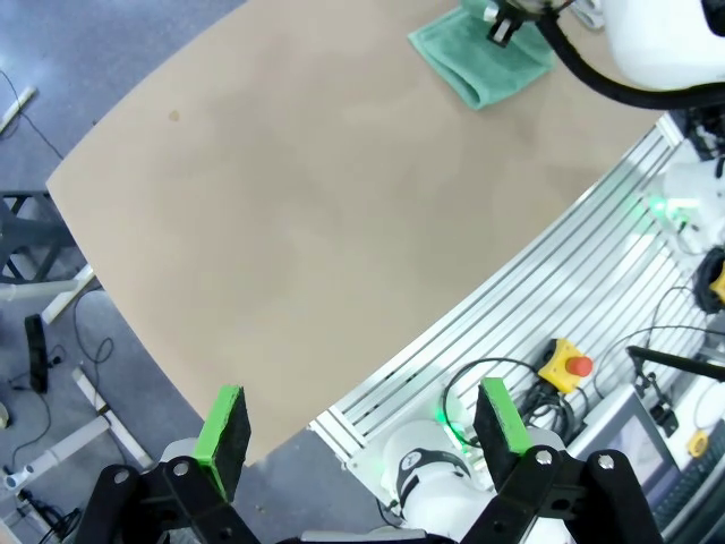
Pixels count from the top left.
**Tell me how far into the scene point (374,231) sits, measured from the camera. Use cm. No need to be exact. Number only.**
58

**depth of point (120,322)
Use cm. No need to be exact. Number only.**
143

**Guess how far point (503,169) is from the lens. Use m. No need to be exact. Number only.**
0.58

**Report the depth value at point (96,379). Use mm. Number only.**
1428

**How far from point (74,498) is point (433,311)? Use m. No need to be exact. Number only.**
2.04

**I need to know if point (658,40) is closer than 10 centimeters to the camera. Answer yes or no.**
No.

